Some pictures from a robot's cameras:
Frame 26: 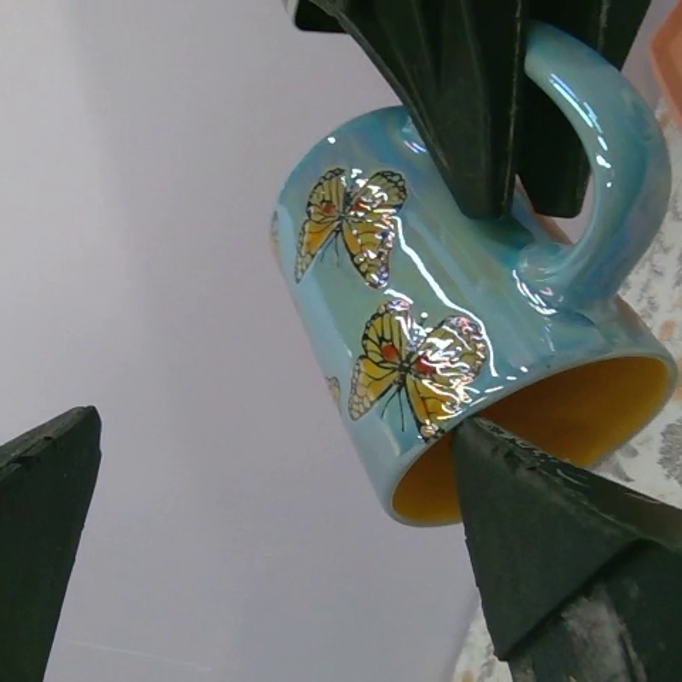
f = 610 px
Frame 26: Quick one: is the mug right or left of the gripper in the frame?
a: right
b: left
a: right
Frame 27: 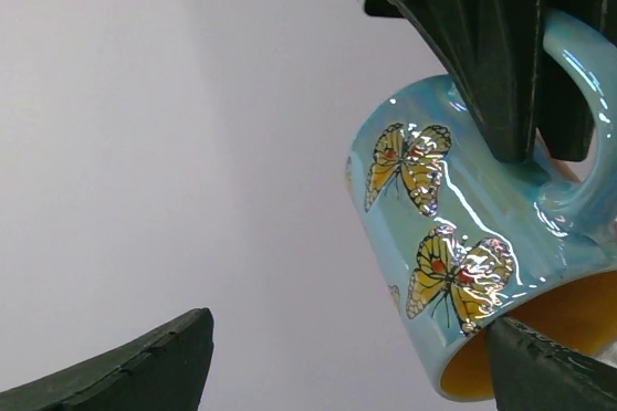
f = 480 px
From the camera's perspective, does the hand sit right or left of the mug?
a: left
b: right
a: left
